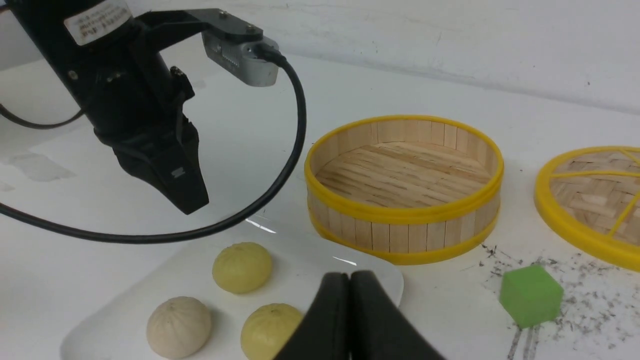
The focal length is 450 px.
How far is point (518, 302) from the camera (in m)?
0.374
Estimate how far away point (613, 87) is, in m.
0.706
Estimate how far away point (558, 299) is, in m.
0.371
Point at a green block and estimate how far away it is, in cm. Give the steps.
Position in the image: (532, 293)
Edges: (501, 304), (561, 287)
Apparent span = sqrt((561 - 501)^2 + (304 - 287)^2) = 62 px
Physical span: about 5.1 cm
Distance from the camera = focal length * physical span / apparent span = 450 * 5.1 / 62 = 37.0 cm
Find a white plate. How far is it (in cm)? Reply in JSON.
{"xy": [107, 338], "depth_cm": 40.4}
